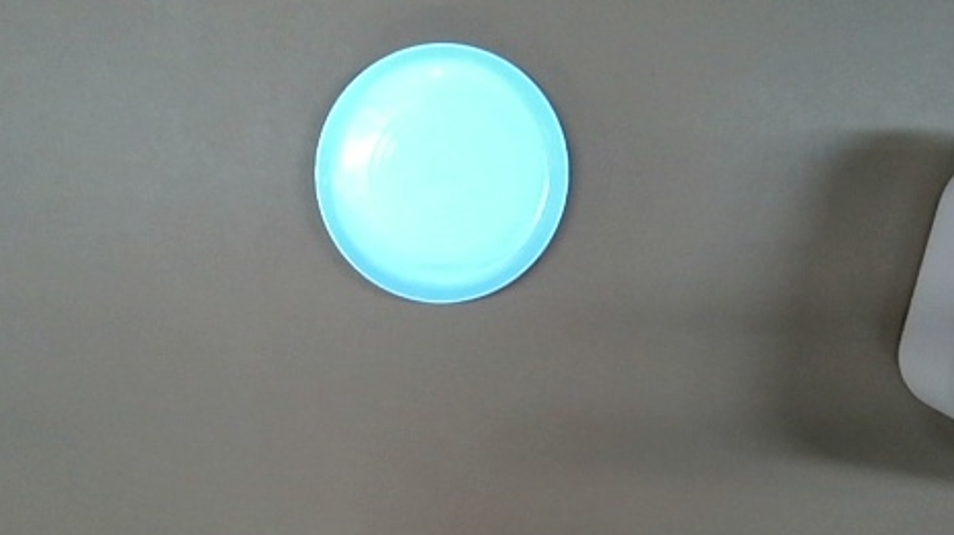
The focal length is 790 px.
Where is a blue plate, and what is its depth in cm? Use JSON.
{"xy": [442, 148], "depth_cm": 58.4}
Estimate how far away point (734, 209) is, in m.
0.592
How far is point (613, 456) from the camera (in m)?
0.635
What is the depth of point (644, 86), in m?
0.578
